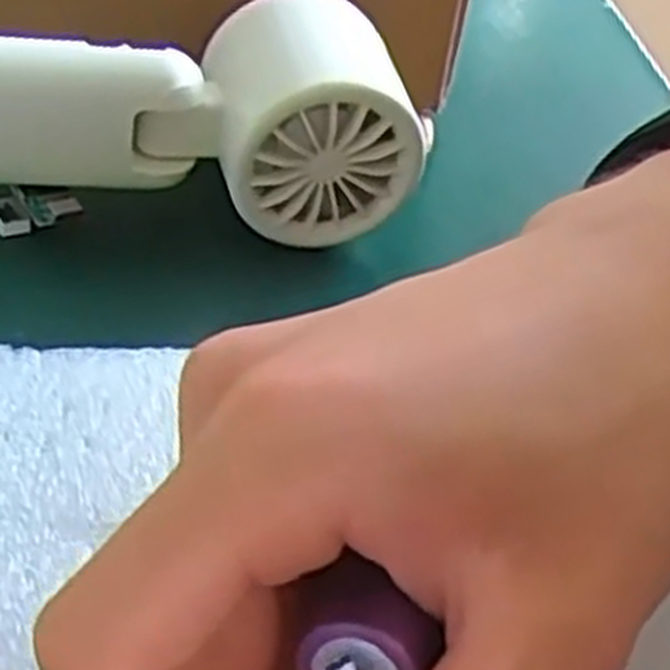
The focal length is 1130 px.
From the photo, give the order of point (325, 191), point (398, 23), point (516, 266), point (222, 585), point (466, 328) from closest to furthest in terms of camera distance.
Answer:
1. point (222, 585)
2. point (466, 328)
3. point (516, 266)
4. point (325, 191)
5. point (398, 23)

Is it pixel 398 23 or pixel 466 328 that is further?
pixel 398 23

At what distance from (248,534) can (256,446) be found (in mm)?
11

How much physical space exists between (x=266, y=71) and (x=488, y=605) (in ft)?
0.632

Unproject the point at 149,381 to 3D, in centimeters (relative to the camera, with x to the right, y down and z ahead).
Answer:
(-4.2, 1.1, 25.7)

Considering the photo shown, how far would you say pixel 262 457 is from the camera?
0.144 metres

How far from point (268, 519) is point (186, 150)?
0.612 ft

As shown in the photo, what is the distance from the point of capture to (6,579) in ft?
0.706

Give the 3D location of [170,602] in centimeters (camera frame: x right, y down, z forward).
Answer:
(-2.0, 3.3, 14.1)

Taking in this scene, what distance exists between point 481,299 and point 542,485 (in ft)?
0.103

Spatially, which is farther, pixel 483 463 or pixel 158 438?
pixel 158 438

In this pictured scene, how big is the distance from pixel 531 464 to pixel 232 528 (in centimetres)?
4.1

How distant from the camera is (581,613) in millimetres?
154

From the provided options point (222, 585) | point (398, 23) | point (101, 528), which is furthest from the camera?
point (398, 23)

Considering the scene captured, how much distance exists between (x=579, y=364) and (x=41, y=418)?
0.128m

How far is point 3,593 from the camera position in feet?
0.697

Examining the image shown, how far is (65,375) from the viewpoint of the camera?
0.255m

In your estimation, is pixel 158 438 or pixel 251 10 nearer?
pixel 158 438

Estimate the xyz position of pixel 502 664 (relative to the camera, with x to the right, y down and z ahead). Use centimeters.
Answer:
(2.1, 4.2, 15.0)

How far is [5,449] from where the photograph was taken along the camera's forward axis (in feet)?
0.778

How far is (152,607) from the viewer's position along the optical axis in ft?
0.463

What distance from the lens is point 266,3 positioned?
1.038ft

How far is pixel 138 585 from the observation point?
5.59 inches
